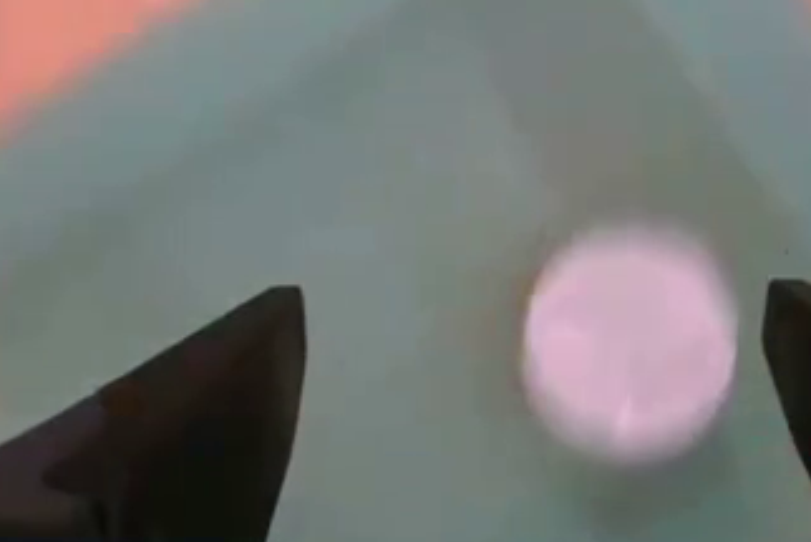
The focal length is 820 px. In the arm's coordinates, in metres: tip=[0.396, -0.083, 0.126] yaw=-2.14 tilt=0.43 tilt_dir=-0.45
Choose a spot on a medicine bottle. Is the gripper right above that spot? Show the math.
Medicine bottle: pixel (630, 344)
Going straight down, the gripper lands at: (529, 293)
Gap right in the picture: about 0.021 m
Gap up in the picture: about -0.011 m
Picture right, in the arm's axes = (cos(yaw), sin(yaw)) = (cos(-2.14), sin(-2.14)) = (-0.539, -0.842)
Picture up, in the arm's axes = (-sin(yaw), cos(yaw)) = (0.842, -0.539)
Move = gap right * picture right + gap up * picture up = 0.021 * (-0.539, -0.842) + (-0.011) * (0.842, -0.539) = (-0.021, -0.012) m
Target = tip + move = (0.396, -0.083) + (-0.021, -0.012) = (0.375, -0.095) m
Length of the move = sqrt((-0.021)^2 + (-0.012)^2) = 0.024 m
Lined up (within 0.02 m)? 0.024 >= 0.02, so no
